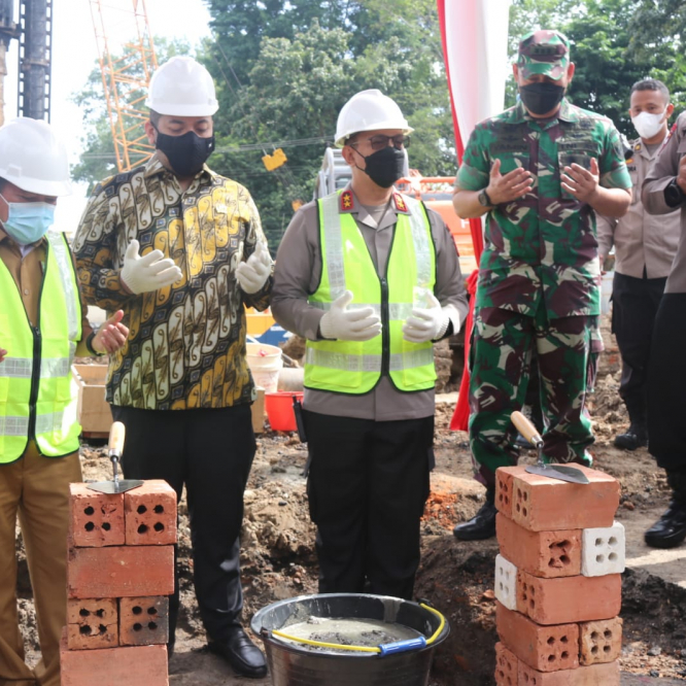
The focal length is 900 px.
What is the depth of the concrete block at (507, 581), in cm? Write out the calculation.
Edges: (499, 553), (516, 609)
True span ~ 20.3 cm
Span in pixels = sqrt((516 - 499)**2 + (609 - 553)**2) = 59 px
Depth = focal length * true span / span in pixels = 900 * 20.3 / 59 = 309.7 cm
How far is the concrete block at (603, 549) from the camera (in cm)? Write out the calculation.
Edges: (613, 522), (613, 573)
True span ~ 16.9 cm
Span in pixels = 573 - 522 = 51 px
Depth = focal length * true span / span in pixels = 900 * 16.9 / 51 = 298.2 cm
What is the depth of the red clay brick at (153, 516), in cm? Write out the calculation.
Edges: (151, 479), (151, 545)
True span ~ 20.3 cm
Span in pixels = 545 - 479 = 66 px
Depth = focal length * true span / span in pixels = 900 * 20.3 / 66 = 276.8 cm
